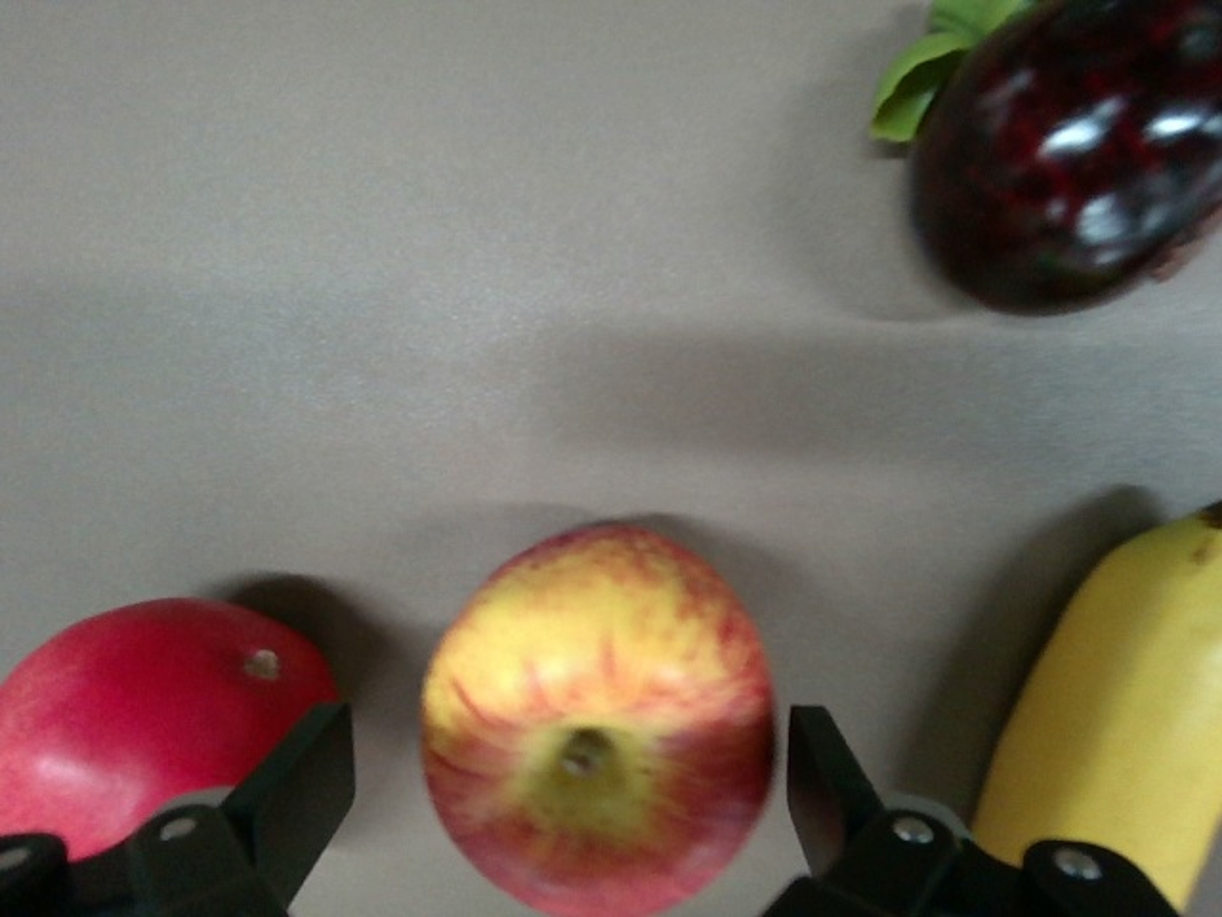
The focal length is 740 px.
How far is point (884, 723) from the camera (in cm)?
19.3
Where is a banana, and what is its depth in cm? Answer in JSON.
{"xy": [1110, 749], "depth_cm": 15.3}
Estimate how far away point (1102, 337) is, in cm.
17.4
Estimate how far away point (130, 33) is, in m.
0.18
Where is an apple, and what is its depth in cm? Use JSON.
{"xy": [600, 746], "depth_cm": 13.3}
